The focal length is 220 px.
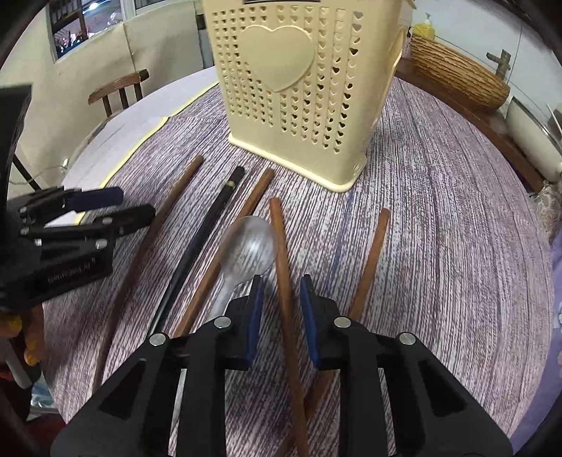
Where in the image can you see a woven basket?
[457,81]

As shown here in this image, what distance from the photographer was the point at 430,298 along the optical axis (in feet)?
0.392

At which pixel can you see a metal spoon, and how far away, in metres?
(249,246), 0.135 metres

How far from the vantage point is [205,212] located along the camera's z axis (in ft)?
0.517

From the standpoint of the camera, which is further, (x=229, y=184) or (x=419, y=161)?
(x=419, y=161)

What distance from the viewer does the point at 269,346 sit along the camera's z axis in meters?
0.109

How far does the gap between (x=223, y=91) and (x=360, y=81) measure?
11.9 centimetres

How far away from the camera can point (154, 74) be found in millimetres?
602

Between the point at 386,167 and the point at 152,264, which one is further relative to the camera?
the point at 386,167

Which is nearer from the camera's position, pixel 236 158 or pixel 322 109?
pixel 322 109

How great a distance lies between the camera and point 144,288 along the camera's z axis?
0.408ft

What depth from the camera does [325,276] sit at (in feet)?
0.431

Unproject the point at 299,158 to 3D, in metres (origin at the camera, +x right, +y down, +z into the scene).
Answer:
(0.015, -0.055, 0.168)

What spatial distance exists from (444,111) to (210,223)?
46.5cm

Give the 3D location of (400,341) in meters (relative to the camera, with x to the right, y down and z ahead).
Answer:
(0.042, 0.041, 0.061)

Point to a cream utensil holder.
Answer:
(292, 88)

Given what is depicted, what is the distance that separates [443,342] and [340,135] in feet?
0.526

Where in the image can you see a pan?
(530, 137)

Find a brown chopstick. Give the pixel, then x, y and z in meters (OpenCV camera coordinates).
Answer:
[281,246], at (0.000, 0.013, 0.139)

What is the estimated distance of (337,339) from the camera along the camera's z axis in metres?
0.069

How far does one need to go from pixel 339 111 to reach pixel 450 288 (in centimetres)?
14.9

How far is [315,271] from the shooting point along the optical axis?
0.133 meters
